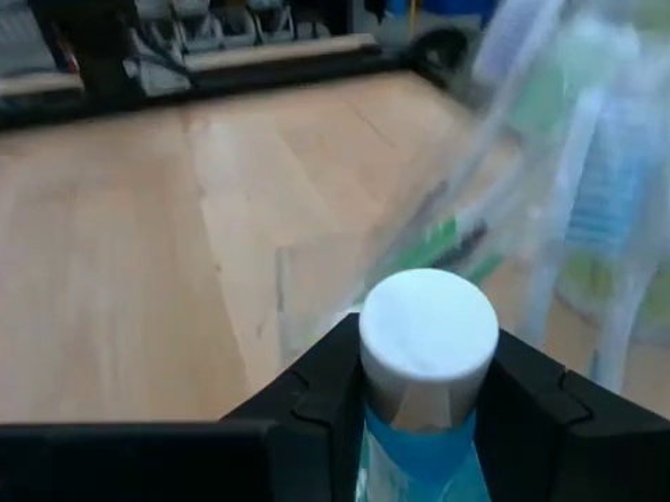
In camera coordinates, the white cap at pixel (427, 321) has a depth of 7.8 cm.
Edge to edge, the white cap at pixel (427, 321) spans 2.2 cm.
